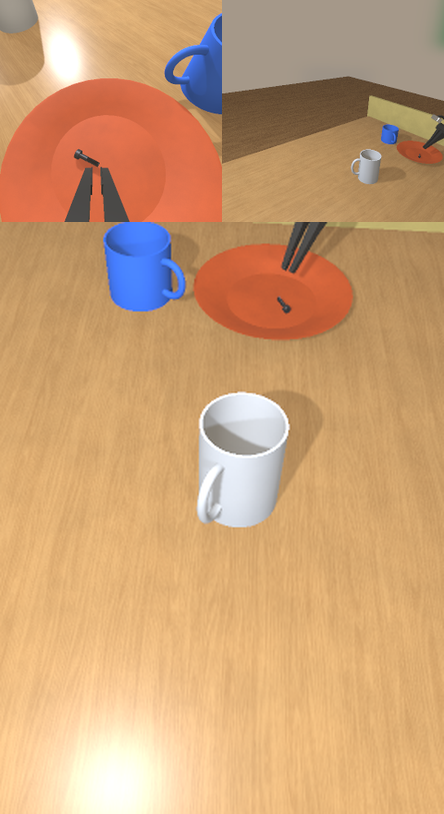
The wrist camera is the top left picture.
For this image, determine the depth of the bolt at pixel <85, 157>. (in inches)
7.1 in
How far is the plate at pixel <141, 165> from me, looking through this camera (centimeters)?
18.8 cm
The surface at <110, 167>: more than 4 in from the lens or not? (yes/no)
yes
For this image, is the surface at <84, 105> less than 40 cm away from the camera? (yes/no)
yes
